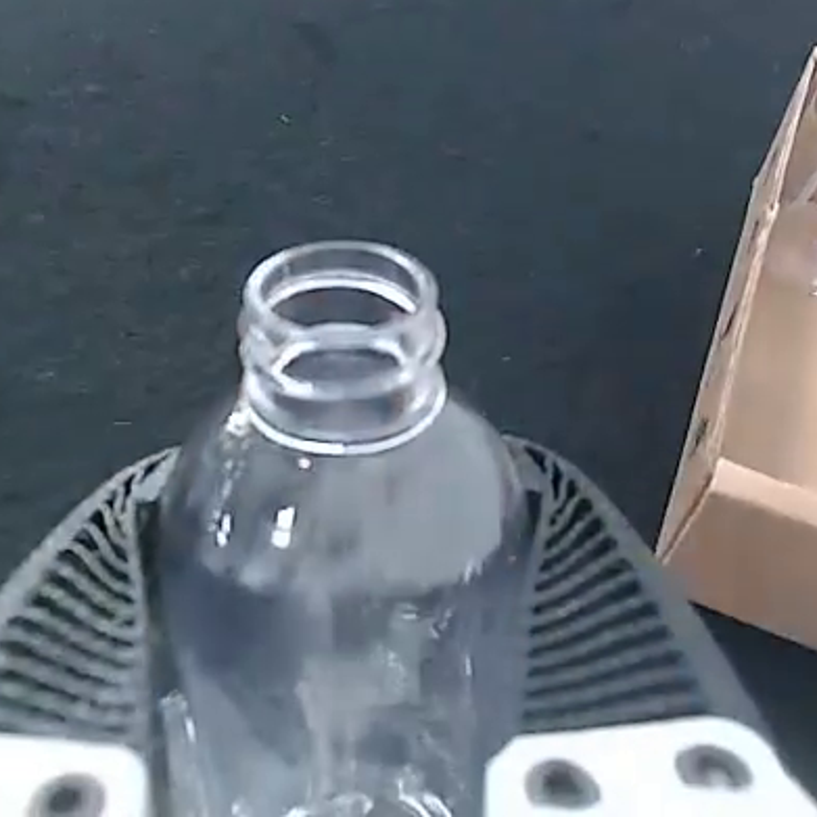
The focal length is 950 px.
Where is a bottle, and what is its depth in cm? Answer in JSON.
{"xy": [345, 540], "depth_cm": 10.7}
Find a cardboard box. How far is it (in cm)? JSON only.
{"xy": [782, 540], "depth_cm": 18.7}
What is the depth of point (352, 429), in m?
0.105
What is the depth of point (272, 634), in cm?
10.9
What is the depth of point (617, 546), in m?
0.106
